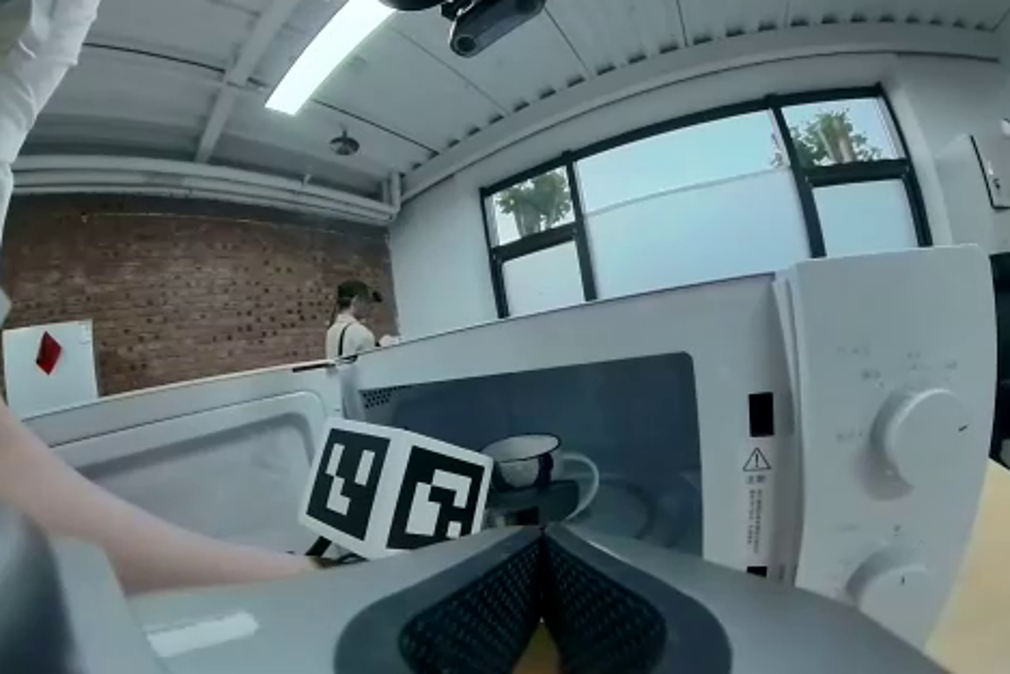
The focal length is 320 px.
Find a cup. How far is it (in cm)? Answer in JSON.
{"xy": [520, 468], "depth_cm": 27.3}
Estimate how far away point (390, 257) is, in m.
3.331
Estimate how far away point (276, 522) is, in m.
0.213
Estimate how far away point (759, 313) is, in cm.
14.0
